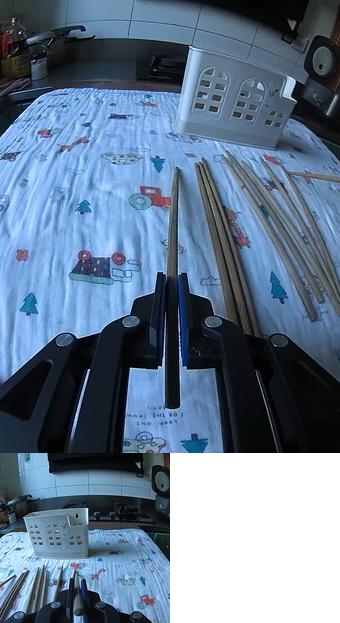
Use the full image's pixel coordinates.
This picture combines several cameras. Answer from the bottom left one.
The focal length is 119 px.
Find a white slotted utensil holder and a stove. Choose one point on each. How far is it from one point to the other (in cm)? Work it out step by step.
White slotted utensil holder: pixel (58, 535), depth: about 33.9 cm
Stove: pixel (126, 512), depth: about 83.9 cm
Offset in the image plane: about 52.6 cm
Depth offset = 83.9 - 33.9 = 50.0 cm
Total distance = sqrt(offset in the image plane^2 + depth offset^2) = sqrt(52.6^2 + 50.0^2) = 72.6 cm
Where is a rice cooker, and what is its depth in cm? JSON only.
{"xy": [163, 481], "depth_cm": 73.3}
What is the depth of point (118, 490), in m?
1.012
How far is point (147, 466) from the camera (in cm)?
80.4
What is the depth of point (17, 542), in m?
0.524
